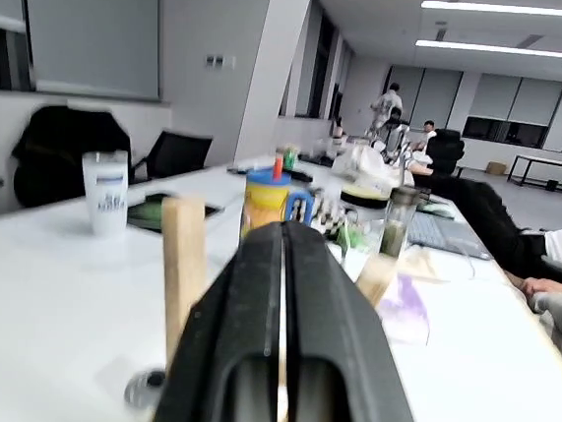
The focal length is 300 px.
I'd like the distance from the camera to the point at column 358, row 250. Use cm. Round it. 71 cm
The point at column 552, row 391 is how far from the camera, in cm? Round it. 41 cm
What's the front-to-back distance from the point at column 418, row 314 to the point at column 408, row 203, relative to the camera, in cm? Round it. 22 cm
Work out how far the point at column 464, row 413 is from the camera's viewpoint. Use cm. Round it. 36 cm
